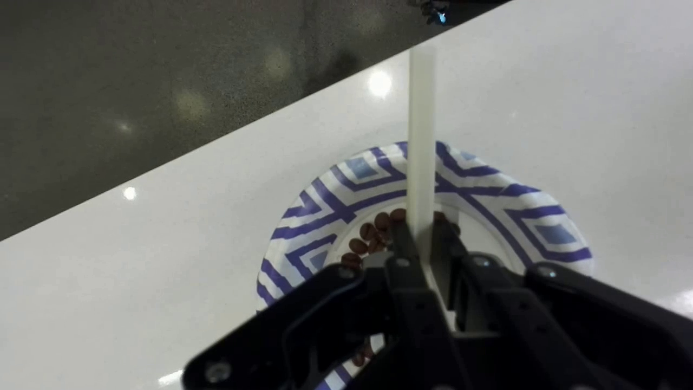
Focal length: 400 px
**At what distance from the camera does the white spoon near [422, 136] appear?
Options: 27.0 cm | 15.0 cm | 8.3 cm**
15.0 cm

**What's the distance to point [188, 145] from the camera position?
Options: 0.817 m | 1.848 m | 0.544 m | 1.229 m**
1.229 m

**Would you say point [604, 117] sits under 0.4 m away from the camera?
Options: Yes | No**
Yes

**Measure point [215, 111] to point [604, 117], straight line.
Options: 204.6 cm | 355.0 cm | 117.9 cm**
117.9 cm

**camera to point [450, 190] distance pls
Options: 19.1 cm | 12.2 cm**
19.1 cm

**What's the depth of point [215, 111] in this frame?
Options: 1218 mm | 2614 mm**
1218 mm

